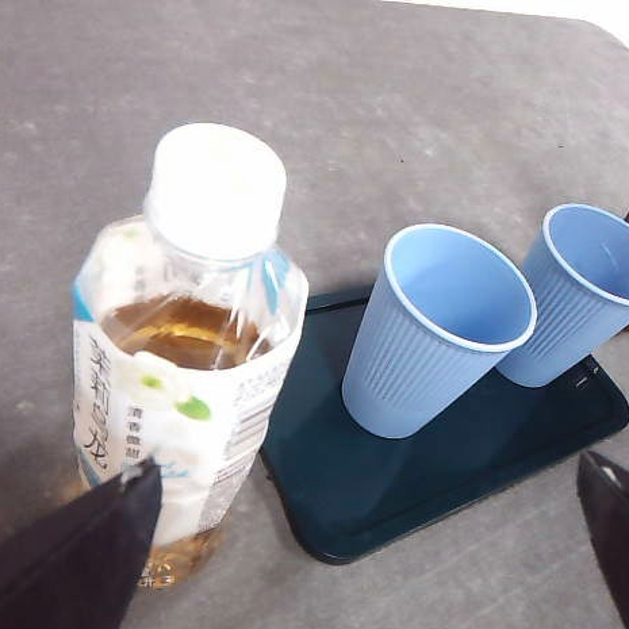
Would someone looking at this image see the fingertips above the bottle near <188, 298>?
no
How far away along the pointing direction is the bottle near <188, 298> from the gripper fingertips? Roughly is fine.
about 5 cm
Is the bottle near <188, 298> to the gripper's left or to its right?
left
